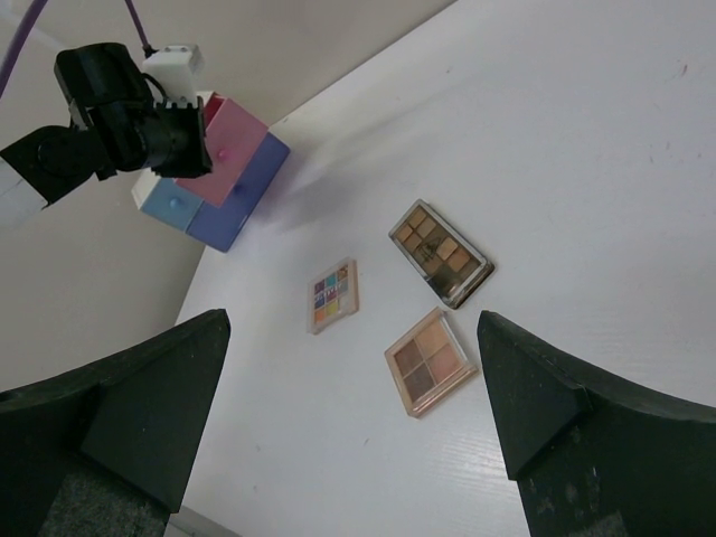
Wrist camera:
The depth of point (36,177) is 407 mm.
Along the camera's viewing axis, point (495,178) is 410 mm out.
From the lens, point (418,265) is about 421 mm away.
